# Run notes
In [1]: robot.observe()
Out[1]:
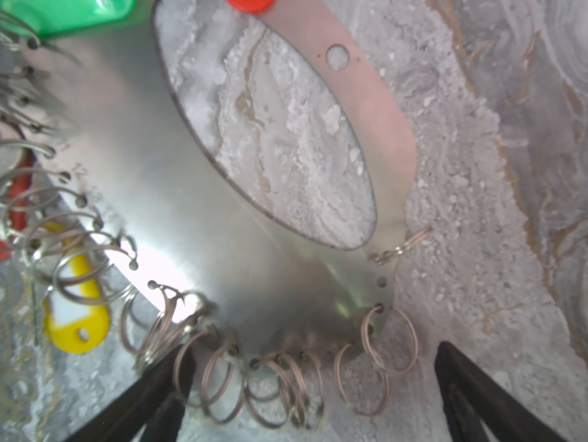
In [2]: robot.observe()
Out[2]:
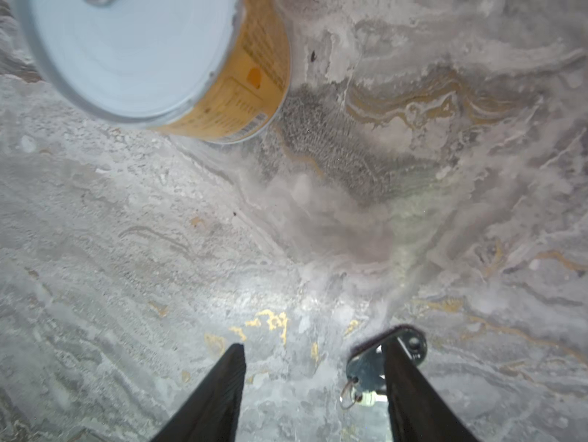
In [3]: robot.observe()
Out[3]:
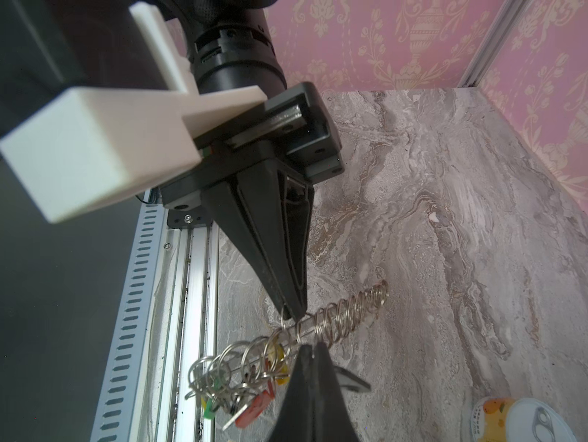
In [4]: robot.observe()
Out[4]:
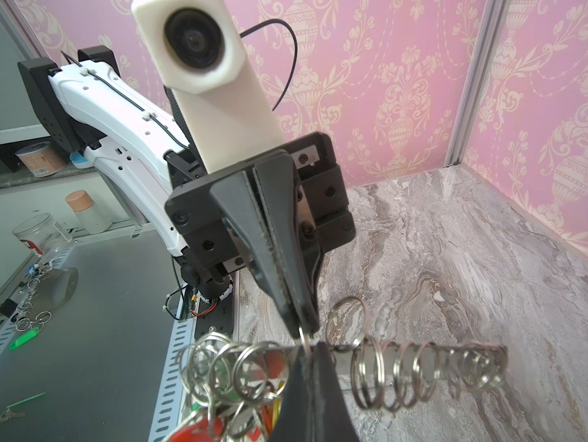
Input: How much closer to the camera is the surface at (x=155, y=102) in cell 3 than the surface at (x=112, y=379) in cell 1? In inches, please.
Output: 1.5 inches
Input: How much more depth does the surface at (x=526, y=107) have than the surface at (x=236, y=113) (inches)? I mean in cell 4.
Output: approx. 16.5 inches
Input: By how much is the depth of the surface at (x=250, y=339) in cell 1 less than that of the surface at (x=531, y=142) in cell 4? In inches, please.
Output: 17.8 inches
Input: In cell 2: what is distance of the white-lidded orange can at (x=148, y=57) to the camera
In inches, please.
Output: approx. 3.0 inches
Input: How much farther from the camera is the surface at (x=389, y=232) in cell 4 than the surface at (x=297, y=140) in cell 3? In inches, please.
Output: 18.2 inches
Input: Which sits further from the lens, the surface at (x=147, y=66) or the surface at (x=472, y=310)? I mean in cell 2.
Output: the surface at (x=472, y=310)
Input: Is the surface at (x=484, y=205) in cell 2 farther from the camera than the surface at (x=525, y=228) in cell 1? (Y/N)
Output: Y
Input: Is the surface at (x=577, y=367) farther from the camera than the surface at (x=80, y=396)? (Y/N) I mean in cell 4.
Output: N
